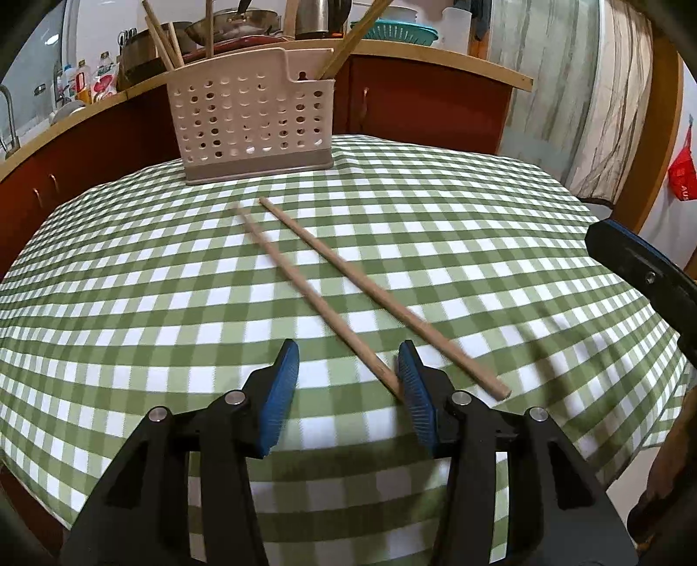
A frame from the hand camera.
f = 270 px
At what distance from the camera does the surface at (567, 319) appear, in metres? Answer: Roughly 0.148 metres from the viewpoint.
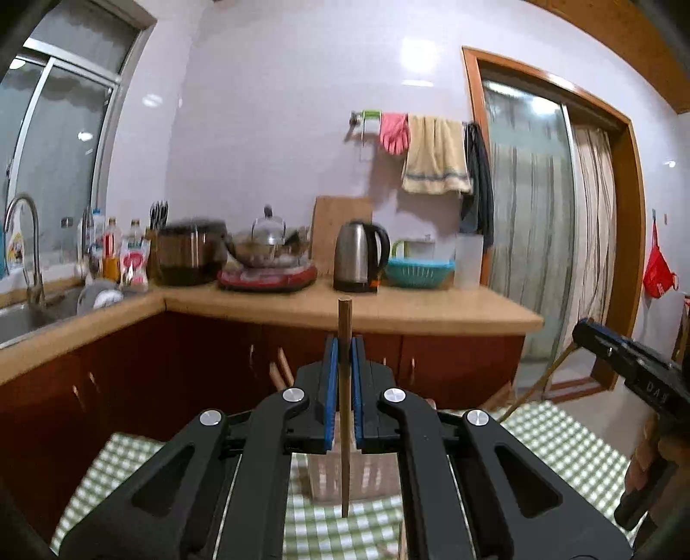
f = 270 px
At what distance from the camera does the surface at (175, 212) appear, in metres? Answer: Roughly 1.260 metres from the viewpoint.
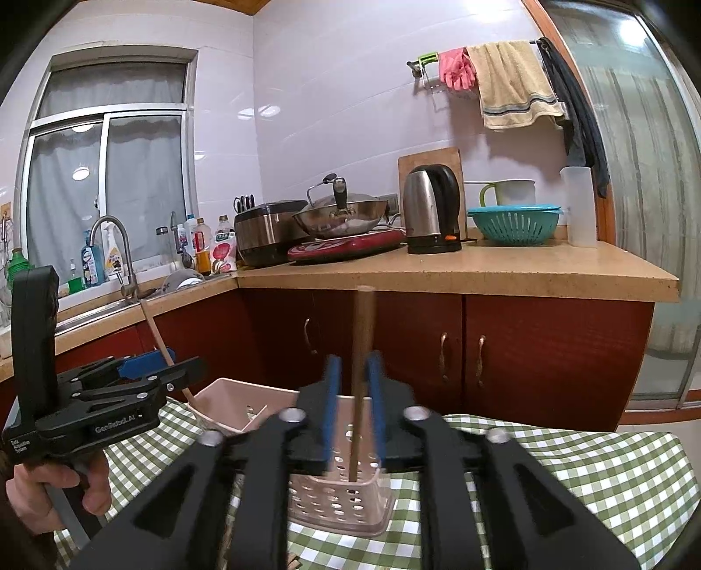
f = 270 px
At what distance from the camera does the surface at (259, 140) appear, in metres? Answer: Roughly 1.446 metres from the viewpoint.
